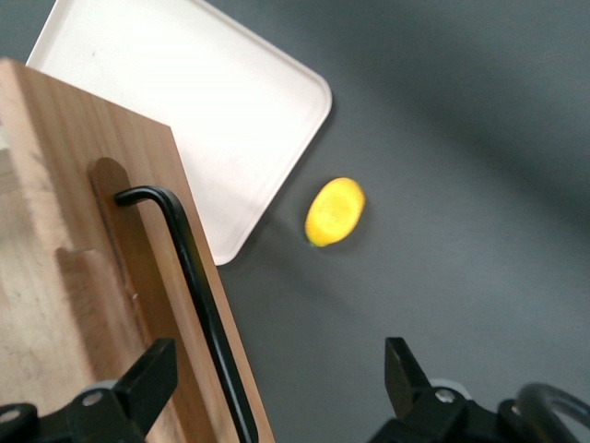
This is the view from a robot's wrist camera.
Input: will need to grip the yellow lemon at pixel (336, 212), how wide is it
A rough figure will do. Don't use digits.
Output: Five centimetres
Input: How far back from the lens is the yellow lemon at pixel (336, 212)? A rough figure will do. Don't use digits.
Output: Forty-one centimetres
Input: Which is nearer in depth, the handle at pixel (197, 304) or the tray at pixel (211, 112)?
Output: The handle
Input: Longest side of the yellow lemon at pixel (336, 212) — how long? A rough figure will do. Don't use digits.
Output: Nine centimetres
